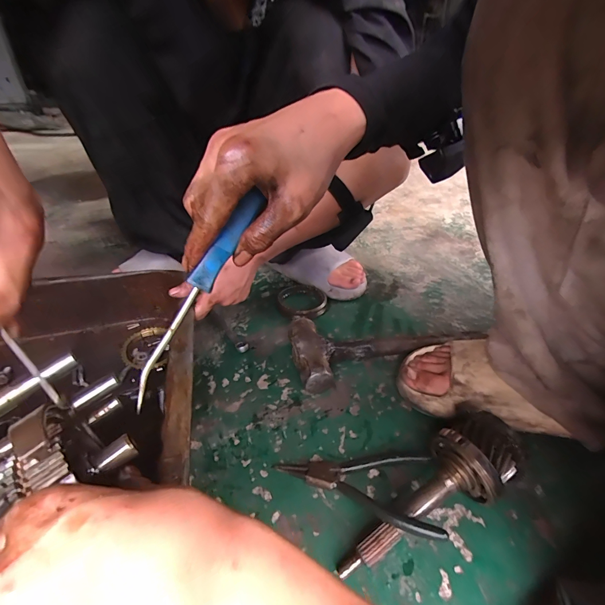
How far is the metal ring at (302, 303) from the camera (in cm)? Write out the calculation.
Opposite edges: (276, 301), (328, 301)
Actual span ~ 9.4 cm
Span in pixels = 328 - 276 = 52 px
Focal length ~ 330 px
Distance from the camera = focal length * actual span / span in pixels = 330 * 9.4 / 52 = 59.7 cm
